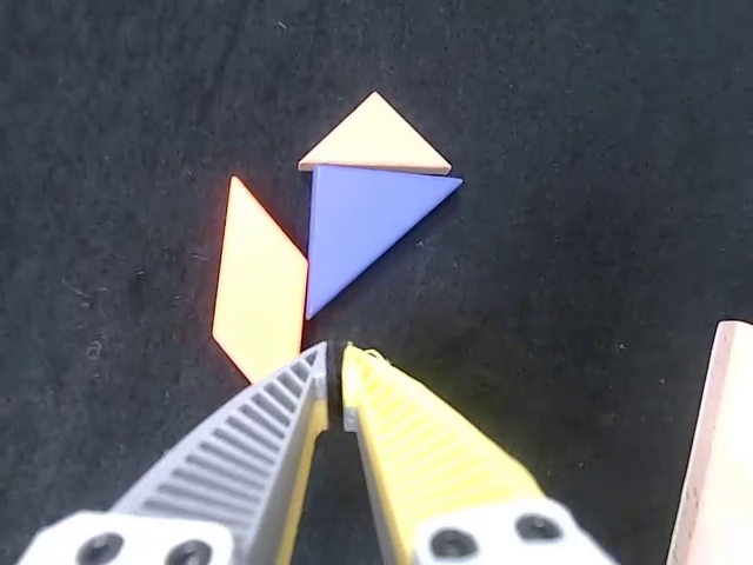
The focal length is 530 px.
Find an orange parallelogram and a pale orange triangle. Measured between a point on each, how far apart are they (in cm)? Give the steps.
Orange parallelogram: pixel (257, 284), depth ~ 15.9 cm
Pale orange triangle: pixel (377, 140), depth ~ 16.9 cm
Gap in the image plane ~ 5.8 cm
Depth gap = 16.9 - 15.9 = 1.0 cm
Straight-line distance = sqrt(gap in the image plane**2 + depth gap**2) = sqrt(5.8**2 + 1.0**2) = 5.9 cm
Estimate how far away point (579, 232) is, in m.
0.182
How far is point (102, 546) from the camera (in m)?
0.070
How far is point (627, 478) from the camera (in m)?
0.172
